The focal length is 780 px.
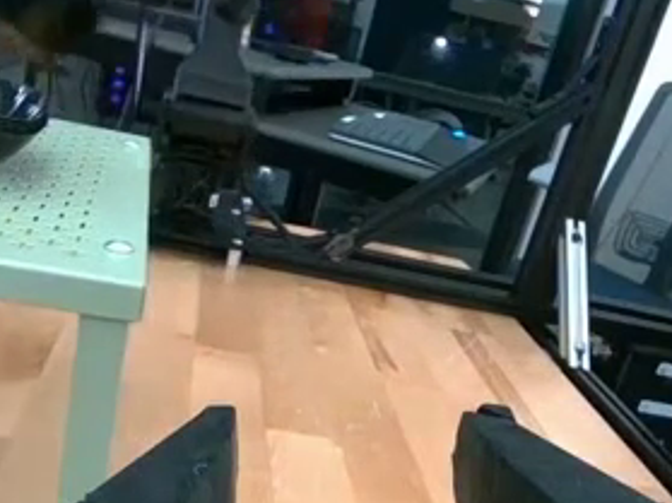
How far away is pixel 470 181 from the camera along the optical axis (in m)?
0.82

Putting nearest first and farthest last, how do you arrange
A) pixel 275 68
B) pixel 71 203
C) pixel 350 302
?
pixel 71 203 < pixel 350 302 < pixel 275 68

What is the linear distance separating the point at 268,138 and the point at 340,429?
2.260 ft

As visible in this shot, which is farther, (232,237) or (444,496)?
(232,237)

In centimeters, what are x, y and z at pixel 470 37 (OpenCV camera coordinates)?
(39.4, -63.6, 242.3)

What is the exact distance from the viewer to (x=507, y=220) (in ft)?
2.90

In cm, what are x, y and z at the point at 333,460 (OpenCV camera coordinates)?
(-0.2, 12.1, 44.5)

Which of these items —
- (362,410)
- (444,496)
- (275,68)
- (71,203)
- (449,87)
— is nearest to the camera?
(71,203)

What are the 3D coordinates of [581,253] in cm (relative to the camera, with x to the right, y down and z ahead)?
(23.9, 0.4, 79.5)

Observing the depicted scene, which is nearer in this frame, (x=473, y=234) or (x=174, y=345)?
(x=174, y=345)

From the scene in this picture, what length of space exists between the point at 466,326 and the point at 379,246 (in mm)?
143

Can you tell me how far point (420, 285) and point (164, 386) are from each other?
38.1cm

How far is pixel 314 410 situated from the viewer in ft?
1.63

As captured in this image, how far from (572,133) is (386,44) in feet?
5.42

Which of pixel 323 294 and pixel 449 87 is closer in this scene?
pixel 323 294

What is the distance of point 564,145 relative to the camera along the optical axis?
810 mm

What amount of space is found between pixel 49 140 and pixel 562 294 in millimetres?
543

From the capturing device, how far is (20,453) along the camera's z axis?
37.0cm

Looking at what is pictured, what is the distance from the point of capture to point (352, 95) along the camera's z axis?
1.57 metres

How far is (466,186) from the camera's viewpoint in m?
0.82

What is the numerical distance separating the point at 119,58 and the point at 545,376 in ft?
2.79

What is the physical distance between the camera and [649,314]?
90.4 cm

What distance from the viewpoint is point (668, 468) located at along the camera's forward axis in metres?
0.55
